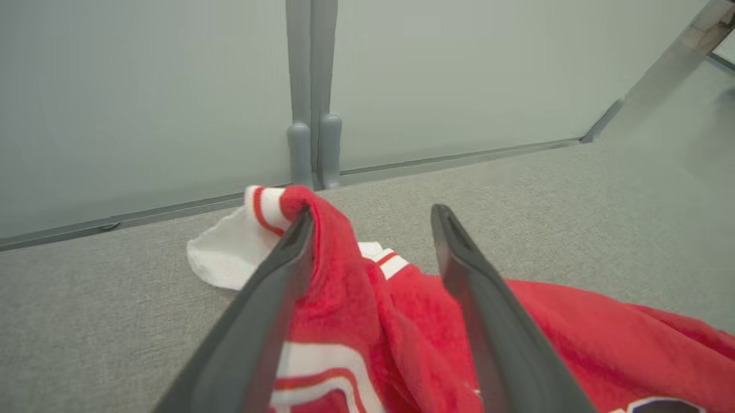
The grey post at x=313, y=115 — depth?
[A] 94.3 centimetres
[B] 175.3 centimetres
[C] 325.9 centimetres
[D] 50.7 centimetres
[D]

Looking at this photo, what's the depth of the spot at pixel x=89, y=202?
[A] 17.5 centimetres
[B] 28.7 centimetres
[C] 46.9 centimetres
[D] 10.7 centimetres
[C]

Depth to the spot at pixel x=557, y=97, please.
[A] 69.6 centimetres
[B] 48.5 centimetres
[A]

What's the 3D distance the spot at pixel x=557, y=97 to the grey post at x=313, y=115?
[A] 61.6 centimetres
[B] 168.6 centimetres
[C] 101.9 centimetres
[A]

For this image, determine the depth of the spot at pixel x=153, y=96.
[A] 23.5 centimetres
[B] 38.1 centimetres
[B]

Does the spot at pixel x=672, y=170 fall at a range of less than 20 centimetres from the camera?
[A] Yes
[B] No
[B]

